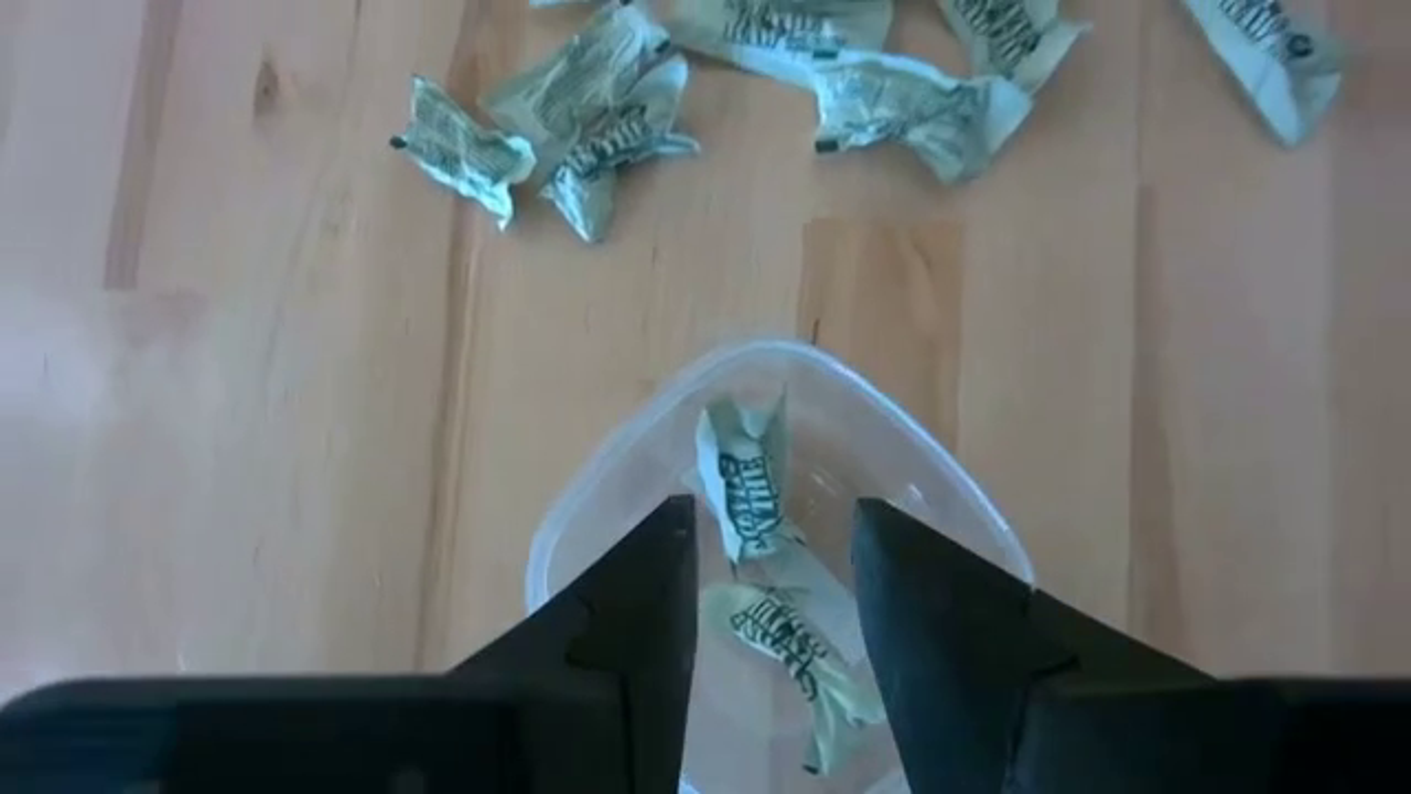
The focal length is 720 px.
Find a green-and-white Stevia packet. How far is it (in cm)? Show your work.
Location: (889, 98)
Opposite edges: (816, 96), (1008, 137)
Apparent span = √((1008 − 816)² + (137 − 96)²) = 196 px
Real span ≈ 5.1 cm
Depth = focal length × real span / apparent span = 720 × 5.1 / 196 = 18.7 cm
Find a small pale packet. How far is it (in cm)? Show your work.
Location: (746, 609)
Opposite edges: (736, 582), (855, 749)
Apparent span = √((855 − 736)² + (749 − 582)²) = 205 px
Real span ≈ 5.1 cm
Depth = focal length × real span / apparent span = 720 × 5.1 / 205 = 17.9 cm
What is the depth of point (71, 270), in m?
0.224
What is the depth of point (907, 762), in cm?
8.5
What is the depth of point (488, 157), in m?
0.200
